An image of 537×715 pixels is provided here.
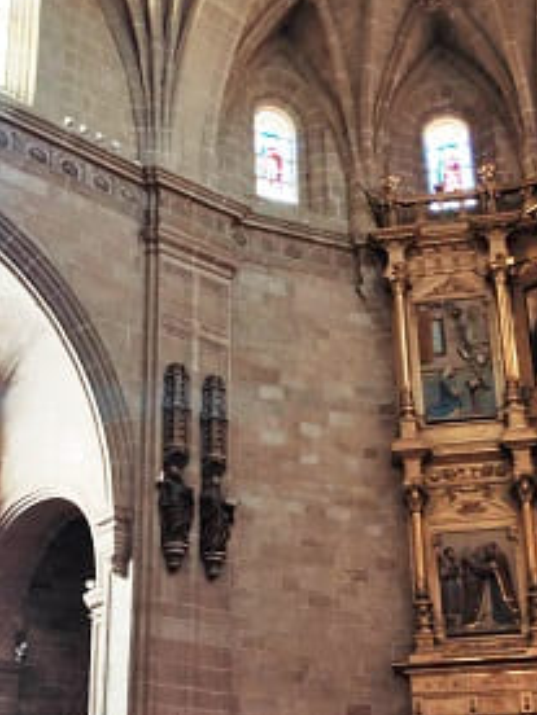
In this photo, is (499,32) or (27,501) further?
(499,32)

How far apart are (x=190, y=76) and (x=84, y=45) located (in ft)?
5.40

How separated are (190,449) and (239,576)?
1.95 metres

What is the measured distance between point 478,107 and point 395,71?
1669 mm

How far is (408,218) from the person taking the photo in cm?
1991

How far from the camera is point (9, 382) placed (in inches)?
729

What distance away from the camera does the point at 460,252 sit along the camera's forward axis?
19.4m

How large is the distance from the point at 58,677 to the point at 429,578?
618cm

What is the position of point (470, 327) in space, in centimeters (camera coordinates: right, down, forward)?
(328, -47, 1898)

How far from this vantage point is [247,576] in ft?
53.4

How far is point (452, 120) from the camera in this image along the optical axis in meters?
21.5

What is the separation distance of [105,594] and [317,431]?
451 centimetres

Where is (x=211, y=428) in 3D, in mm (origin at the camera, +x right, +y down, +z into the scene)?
(-784, 991, 16100)

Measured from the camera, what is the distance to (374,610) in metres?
17.0

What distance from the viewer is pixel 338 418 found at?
18200 mm

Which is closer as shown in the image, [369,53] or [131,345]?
[131,345]

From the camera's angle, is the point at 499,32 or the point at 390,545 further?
the point at 499,32

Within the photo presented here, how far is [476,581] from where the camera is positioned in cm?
1713

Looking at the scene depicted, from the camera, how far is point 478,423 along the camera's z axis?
59.8 feet

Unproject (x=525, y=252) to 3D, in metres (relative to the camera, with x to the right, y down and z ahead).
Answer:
(4.19, -1.70, 19.21)

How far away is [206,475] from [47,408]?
303 cm
